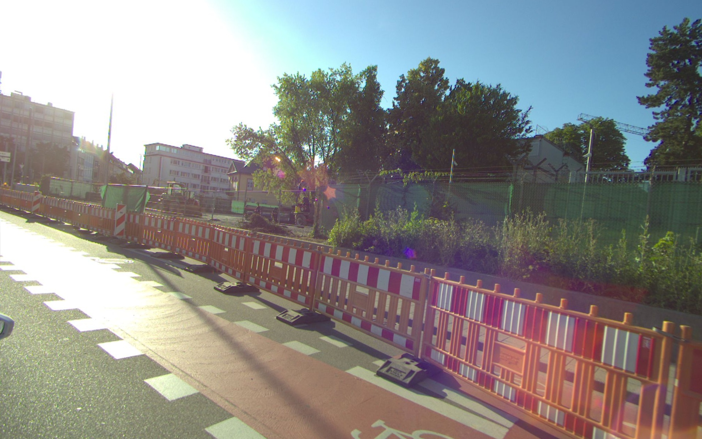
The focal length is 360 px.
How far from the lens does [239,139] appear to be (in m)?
41.9

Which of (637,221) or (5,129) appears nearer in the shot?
(637,221)

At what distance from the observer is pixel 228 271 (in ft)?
25.9

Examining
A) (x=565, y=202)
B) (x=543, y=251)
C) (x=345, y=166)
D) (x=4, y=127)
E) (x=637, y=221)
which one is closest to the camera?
(x=543, y=251)

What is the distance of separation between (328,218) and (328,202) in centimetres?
60

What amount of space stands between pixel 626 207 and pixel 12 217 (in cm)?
2387

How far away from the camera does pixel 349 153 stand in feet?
131

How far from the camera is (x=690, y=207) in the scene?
7064 millimetres

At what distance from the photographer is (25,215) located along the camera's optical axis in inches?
753

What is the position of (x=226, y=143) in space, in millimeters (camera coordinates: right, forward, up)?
(-15032, 43085, 9898)

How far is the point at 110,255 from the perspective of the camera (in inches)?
378

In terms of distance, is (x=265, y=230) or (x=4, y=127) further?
(x=4, y=127)

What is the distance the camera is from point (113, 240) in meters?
12.1

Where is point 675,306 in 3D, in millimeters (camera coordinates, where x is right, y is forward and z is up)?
(4810, 5372, -1111)

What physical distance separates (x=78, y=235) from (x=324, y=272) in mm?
12695

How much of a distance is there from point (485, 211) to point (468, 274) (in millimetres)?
2844

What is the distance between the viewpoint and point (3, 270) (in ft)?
21.2

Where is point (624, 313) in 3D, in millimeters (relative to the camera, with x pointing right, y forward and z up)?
(4238, 5623, -1262)

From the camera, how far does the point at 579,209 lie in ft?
27.1

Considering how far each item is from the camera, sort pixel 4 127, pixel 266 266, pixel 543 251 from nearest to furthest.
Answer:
1. pixel 543 251
2. pixel 266 266
3. pixel 4 127

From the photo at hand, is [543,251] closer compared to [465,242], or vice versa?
[543,251]

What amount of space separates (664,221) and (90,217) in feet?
58.9

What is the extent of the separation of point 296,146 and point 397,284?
4835 centimetres
